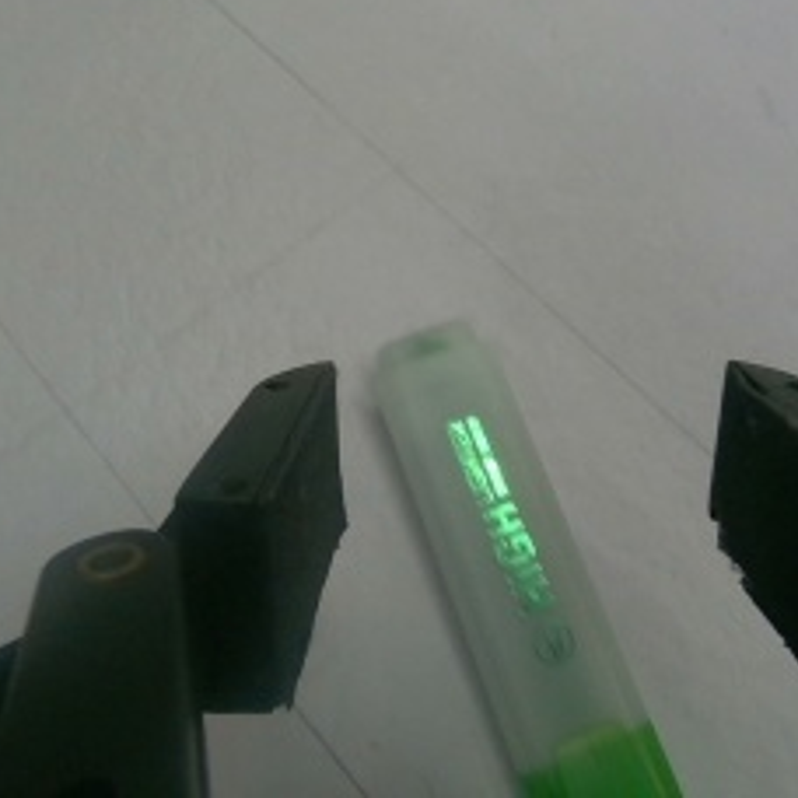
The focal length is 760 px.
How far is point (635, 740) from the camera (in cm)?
13.7
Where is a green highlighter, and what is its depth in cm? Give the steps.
Position in the image: (509, 551)
Edge pixels: (448, 606), (574, 552)
Span in pixels = √((574 - 448)² + (606 - 552)²) = 137 px
True span ≈ 2.6 cm
Depth = focal length × true span / span in pixels = 760 × 2.6 / 137 = 14.4 cm
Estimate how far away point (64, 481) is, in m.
0.155
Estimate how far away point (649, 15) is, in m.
0.208
